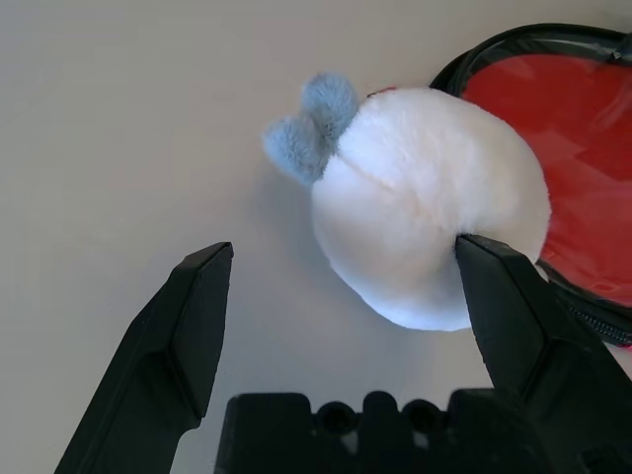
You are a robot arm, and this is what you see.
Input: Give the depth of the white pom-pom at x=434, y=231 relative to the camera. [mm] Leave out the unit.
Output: 114
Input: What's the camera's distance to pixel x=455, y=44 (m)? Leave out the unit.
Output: 0.238
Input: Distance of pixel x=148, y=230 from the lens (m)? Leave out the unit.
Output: 0.167
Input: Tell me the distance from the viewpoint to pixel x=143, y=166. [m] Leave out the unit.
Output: 0.180
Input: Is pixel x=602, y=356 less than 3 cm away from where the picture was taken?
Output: Nope
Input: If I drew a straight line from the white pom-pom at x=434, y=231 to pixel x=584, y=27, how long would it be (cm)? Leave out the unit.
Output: 20.8
